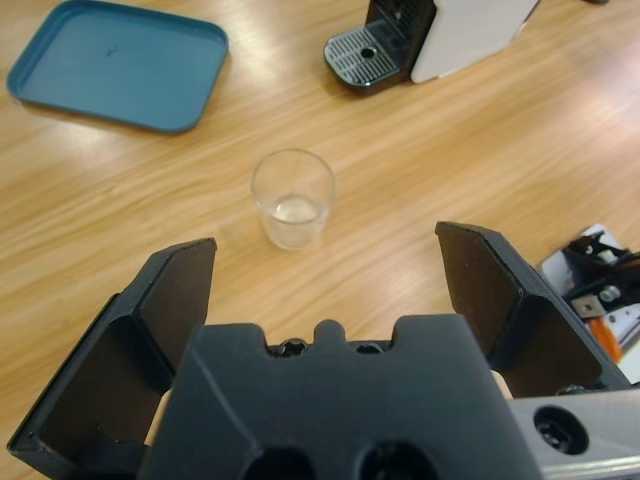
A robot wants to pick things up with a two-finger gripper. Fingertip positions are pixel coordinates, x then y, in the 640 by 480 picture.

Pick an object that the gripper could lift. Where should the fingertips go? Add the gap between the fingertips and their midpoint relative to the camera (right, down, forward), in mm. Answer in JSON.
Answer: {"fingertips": [[245, 196], [342, 196]], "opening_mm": 90, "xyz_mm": [-30, -60, 280]}

